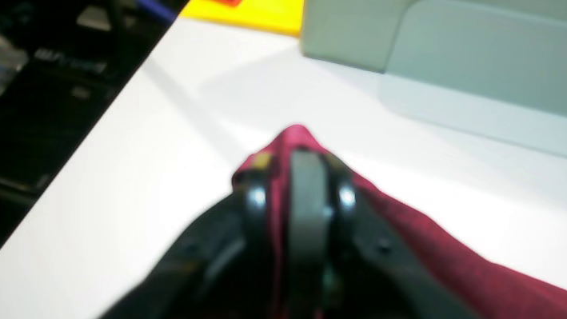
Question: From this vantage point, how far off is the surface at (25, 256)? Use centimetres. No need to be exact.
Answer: 36cm

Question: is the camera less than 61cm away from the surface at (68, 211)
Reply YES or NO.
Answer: YES

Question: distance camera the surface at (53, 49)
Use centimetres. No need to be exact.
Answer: 116cm

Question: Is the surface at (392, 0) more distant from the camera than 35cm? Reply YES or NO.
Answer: YES

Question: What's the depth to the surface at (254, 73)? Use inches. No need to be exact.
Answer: 20in

